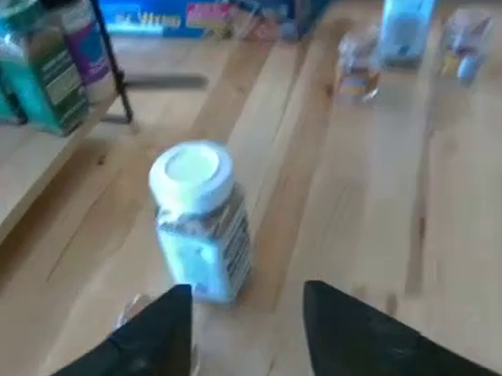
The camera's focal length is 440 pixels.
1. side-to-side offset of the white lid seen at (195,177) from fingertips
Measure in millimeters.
left: 14 millimeters
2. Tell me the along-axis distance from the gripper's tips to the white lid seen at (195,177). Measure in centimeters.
~12.4 centimeters
